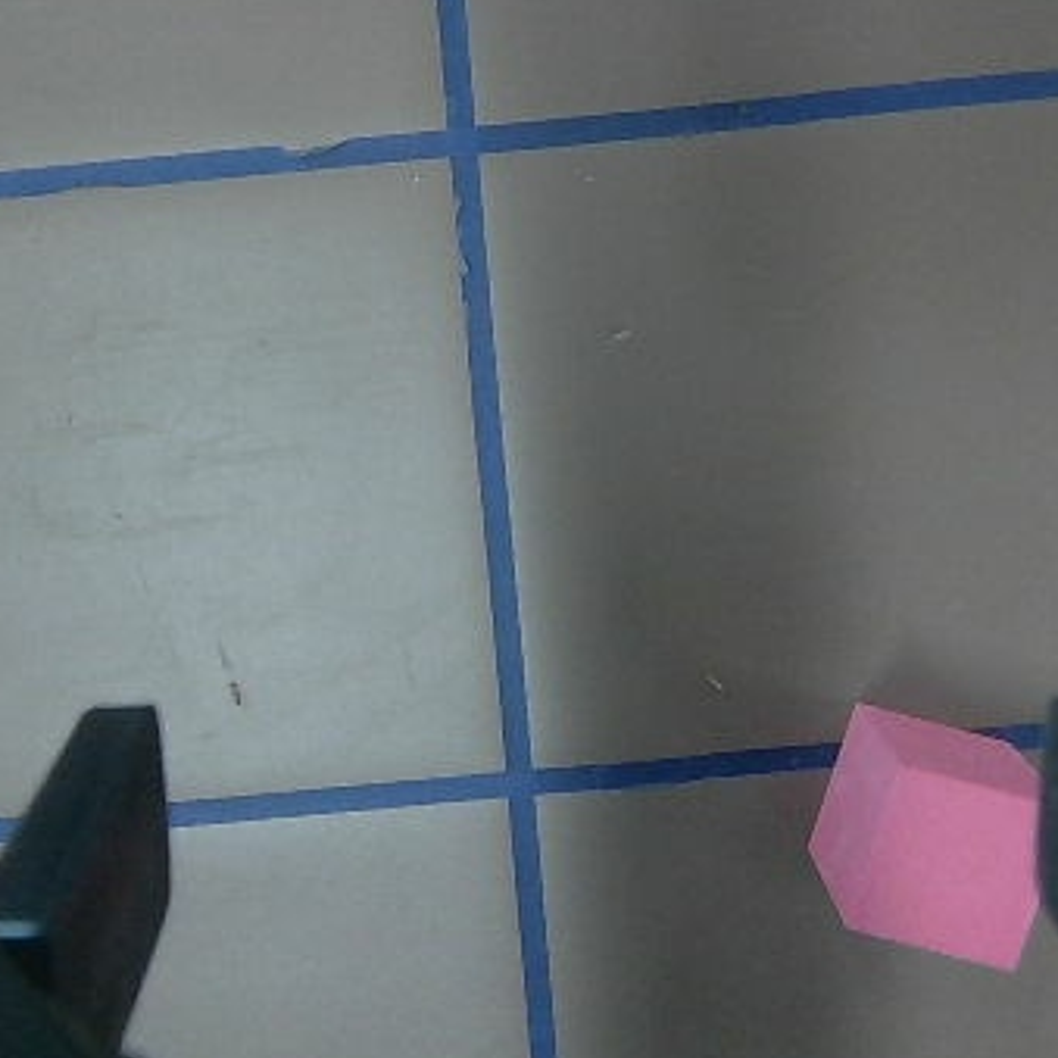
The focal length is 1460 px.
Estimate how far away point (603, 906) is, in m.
0.54
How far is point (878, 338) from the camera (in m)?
0.52
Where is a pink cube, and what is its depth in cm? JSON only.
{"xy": [931, 803], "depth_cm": 46.9}
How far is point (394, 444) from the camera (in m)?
0.52
